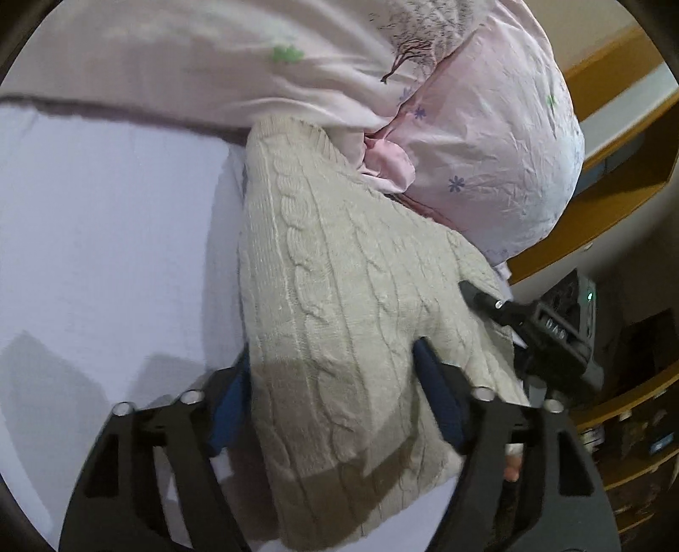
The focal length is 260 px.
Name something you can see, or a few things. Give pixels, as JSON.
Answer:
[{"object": "white bed sheet", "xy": [106, 237]}, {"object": "cream cable-knit sweater", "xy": [339, 288]}]

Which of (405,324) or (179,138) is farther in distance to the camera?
(179,138)

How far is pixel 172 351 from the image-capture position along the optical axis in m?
0.089

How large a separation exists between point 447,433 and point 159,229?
0.479 ft

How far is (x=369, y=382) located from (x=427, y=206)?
0.291 meters

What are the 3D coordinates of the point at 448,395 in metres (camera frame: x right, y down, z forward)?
(0.036, 0.038, 0.075)

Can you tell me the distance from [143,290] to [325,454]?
9.6 cm

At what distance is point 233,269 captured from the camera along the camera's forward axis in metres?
0.125

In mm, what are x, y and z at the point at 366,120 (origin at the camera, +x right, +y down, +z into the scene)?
(23, -135, 197)

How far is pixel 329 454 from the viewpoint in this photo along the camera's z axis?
72mm

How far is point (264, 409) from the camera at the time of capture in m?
0.082

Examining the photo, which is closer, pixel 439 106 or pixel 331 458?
pixel 331 458

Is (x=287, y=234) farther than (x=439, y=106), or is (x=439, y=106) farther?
(x=439, y=106)

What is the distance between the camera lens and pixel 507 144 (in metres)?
0.240

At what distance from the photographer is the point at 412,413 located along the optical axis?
0.307 feet

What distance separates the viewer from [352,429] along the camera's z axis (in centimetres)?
7.7

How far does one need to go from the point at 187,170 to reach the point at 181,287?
75 millimetres

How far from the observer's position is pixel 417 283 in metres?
0.127
